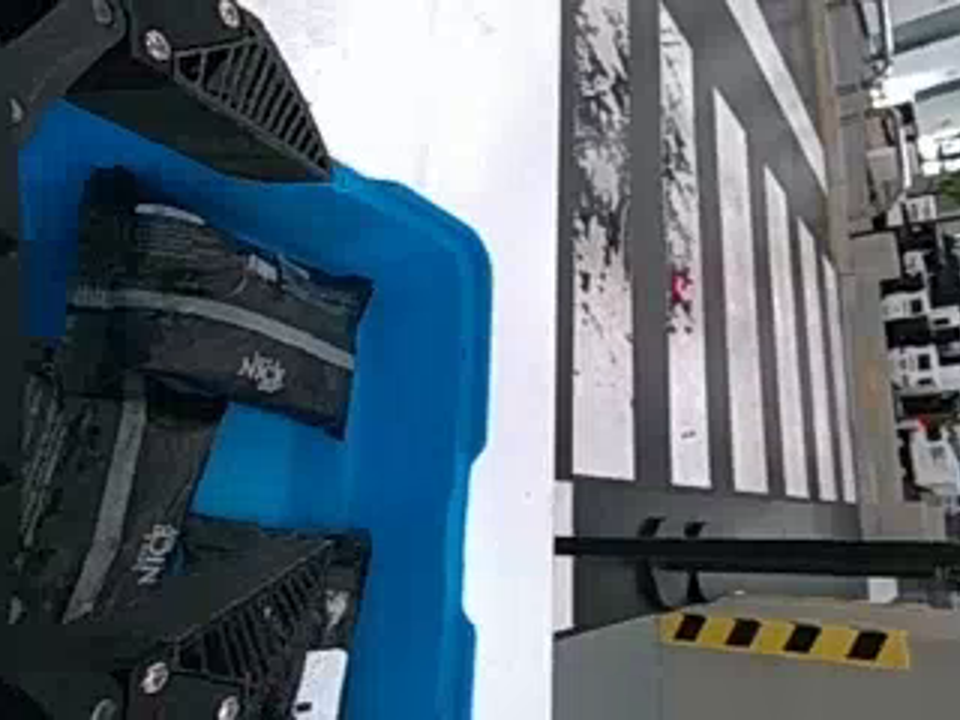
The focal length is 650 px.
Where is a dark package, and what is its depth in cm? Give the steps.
Pixel: (202, 313)
Edge pixels: (76, 278), (357, 321)
Span in the image = √((357 - 76)² + (321 - 278)²) = 284 px
Actual span ≈ 11.8 cm
Distance = focal length · actual span / span in the image = 650 · 11.8 / 284 = 27.0 cm
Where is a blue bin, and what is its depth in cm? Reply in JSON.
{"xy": [289, 478], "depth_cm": 31.9}
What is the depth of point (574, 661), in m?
1.863
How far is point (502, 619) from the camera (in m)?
0.445
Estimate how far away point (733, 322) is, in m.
3.454
